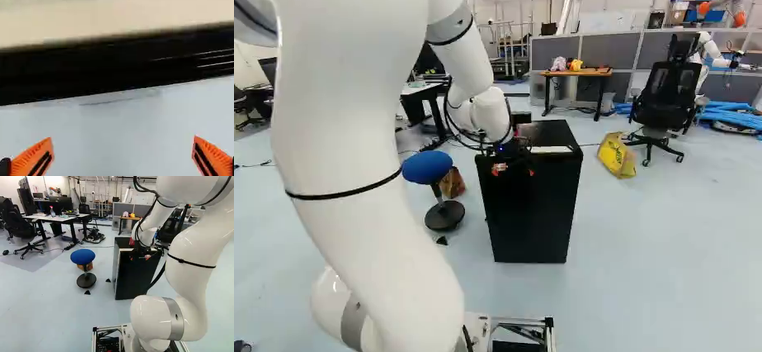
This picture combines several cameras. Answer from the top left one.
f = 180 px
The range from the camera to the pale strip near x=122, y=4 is 14.7 centimeters.
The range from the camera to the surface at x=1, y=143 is 87.2 centimeters.
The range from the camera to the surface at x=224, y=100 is 96.4 centimeters.
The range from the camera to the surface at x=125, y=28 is 14.5 centimeters.
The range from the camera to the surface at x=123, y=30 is 14.5 centimeters.
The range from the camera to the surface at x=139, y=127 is 91.6 centimeters.
